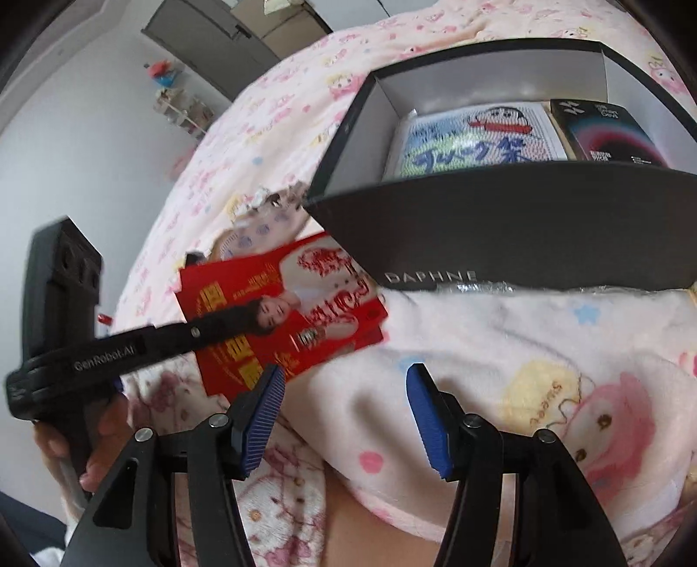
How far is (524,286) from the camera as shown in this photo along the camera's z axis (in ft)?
0.519

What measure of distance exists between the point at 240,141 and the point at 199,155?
43.4 centimetres

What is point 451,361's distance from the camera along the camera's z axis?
0.511ft

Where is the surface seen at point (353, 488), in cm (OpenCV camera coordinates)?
(0.6, 12.8, 14.8)

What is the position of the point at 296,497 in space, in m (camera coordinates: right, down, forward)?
(-0.030, 0.124, 0.132)

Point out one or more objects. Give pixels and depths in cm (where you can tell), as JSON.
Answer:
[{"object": "blanket", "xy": [479, 349], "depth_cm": 15.0}, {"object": "small dark box", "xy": [605, 131]}]

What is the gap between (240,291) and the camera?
0.169 m

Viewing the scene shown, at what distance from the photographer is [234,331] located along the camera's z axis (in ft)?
0.509

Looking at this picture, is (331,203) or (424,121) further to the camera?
(424,121)

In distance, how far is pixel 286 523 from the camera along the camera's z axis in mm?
120

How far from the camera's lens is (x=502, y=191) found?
0.104 m

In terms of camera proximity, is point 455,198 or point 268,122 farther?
point 268,122

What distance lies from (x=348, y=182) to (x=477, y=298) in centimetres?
12.4

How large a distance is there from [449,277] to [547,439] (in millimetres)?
136

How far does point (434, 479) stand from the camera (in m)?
0.126

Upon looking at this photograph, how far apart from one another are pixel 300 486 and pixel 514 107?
36.6 centimetres

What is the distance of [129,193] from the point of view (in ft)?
4.957

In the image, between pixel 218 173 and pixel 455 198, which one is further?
pixel 218 173
